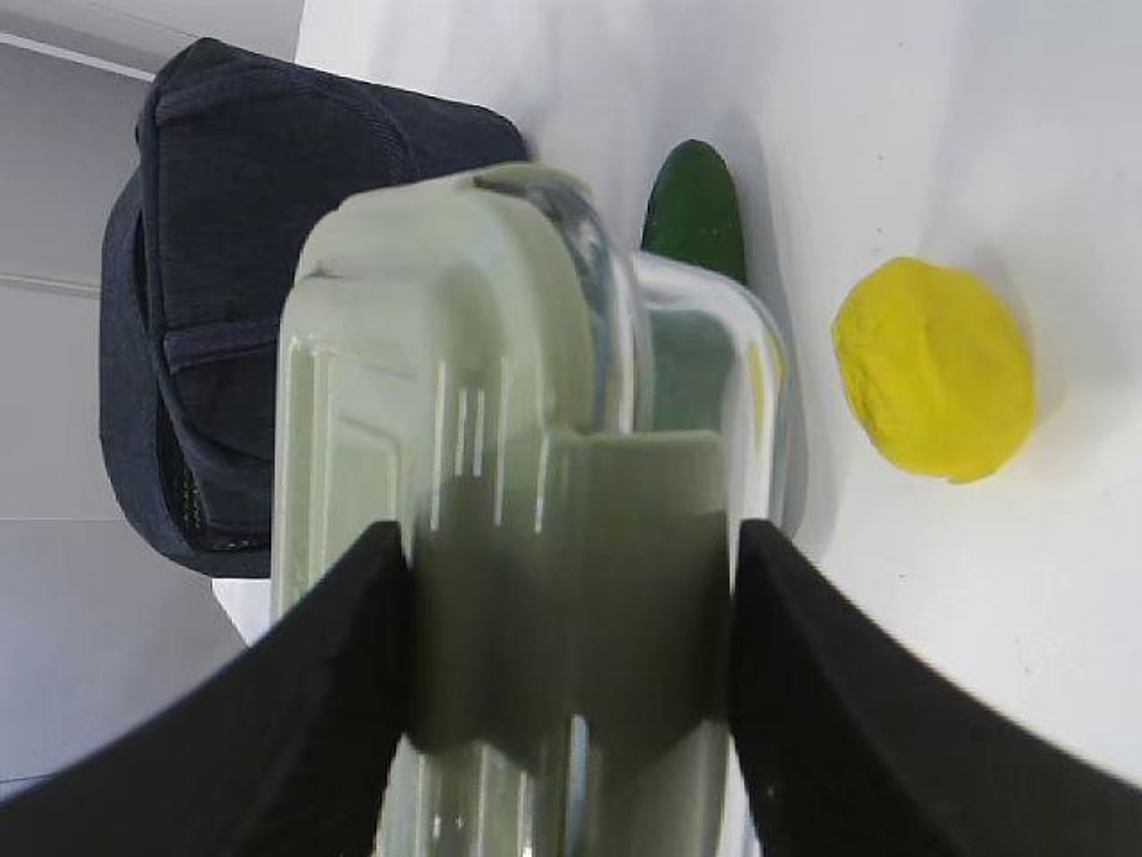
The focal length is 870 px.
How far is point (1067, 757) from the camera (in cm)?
6.8
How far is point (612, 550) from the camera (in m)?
0.100
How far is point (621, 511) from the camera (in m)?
0.100
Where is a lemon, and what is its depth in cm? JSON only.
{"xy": [934, 356], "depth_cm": 24.1}
